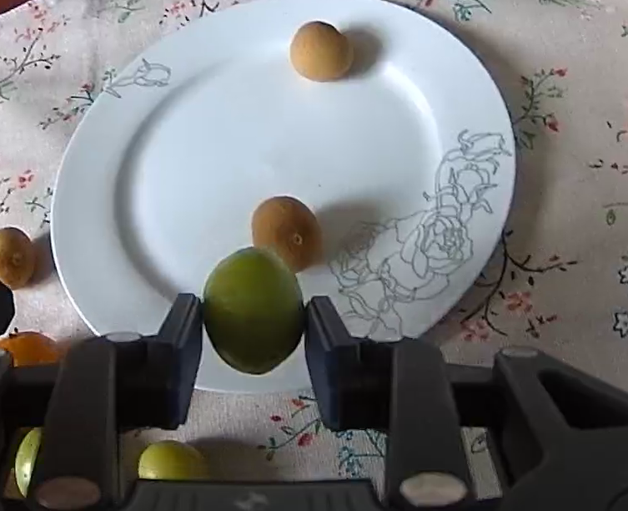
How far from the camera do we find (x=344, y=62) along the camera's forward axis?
0.273 metres

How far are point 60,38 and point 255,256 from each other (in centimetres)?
27.9

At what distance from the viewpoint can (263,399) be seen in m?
0.222

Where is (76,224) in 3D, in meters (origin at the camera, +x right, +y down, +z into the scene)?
(-0.106, -0.012, 0.263)

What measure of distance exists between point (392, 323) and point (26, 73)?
0.277m

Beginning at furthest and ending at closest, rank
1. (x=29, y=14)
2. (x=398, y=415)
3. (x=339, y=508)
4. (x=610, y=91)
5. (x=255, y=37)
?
(x=29, y=14) > (x=255, y=37) > (x=610, y=91) > (x=398, y=415) > (x=339, y=508)

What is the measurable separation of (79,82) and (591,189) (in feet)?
0.898

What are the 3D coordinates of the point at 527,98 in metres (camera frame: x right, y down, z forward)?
(0.098, -0.068, 0.265)

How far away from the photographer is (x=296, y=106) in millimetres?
282

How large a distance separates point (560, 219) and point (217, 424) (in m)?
0.152

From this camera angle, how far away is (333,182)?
0.261m

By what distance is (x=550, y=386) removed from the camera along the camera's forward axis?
0.086 meters

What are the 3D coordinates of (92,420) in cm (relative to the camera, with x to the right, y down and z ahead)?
(-2.7, 2.2, 7.3)

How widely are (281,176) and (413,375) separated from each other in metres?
0.186

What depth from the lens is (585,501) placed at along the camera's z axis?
0.058 m

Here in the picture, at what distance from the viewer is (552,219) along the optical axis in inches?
9.19

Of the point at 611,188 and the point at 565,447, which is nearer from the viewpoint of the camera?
the point at 565,447

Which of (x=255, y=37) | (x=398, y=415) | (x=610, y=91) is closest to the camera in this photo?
(x=398, y=415)

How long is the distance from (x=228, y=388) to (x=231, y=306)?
0.087 metres

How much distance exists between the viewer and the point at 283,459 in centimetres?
21.3

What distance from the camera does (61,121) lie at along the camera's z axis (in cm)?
31.4

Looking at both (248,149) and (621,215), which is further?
(248,149)

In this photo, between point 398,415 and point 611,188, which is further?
point 611,188
